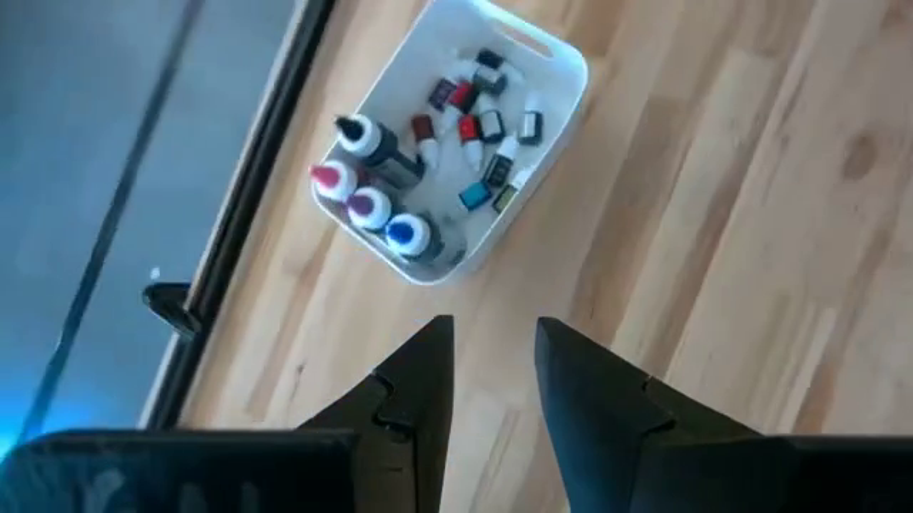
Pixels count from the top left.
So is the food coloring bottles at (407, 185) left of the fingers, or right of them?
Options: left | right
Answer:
left
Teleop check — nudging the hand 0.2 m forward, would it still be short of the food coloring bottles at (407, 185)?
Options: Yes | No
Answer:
Yes
